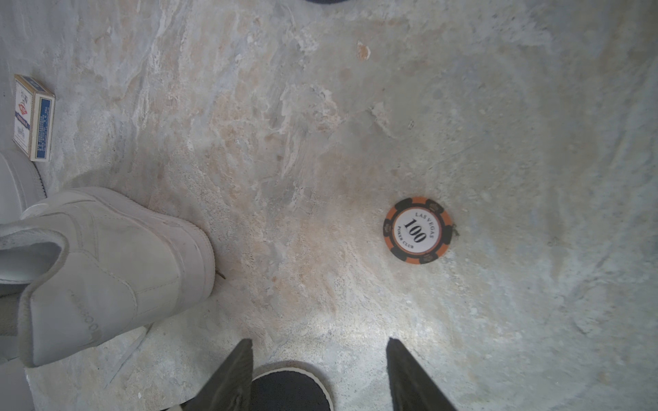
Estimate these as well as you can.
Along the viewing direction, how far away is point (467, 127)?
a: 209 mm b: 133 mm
b: 133 mm
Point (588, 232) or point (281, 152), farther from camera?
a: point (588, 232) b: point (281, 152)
b: point (281, 152)
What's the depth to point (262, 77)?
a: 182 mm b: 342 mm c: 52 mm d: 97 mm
a: 182 mm
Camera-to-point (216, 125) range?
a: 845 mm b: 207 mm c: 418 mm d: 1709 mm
b: 207 mm
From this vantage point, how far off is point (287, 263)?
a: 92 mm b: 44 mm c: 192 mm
c: 192 mm
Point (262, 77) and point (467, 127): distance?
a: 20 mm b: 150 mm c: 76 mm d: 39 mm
b: 150 mm
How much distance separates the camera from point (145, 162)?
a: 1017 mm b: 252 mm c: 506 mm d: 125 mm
b: 252 mm
